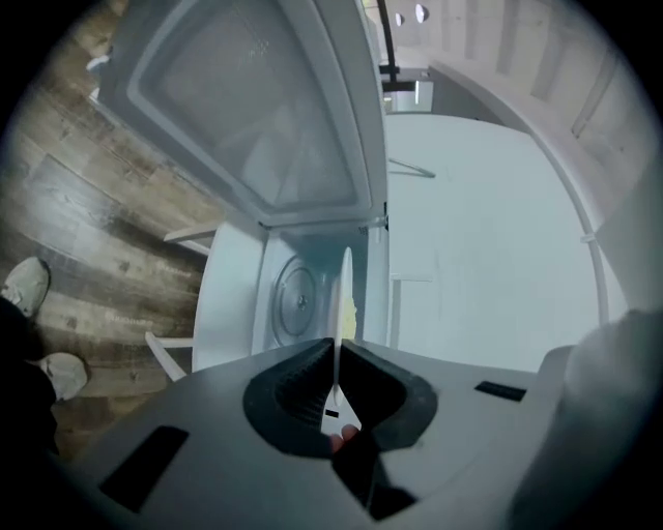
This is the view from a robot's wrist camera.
Question: distance from camera to the round turntable near (296, 301)? (Unit: mm)
Answer: 370

Question: am i right that the point at (313, 333) is further from camera than the point at (257, 155)
Yes or no?
Answer: yes

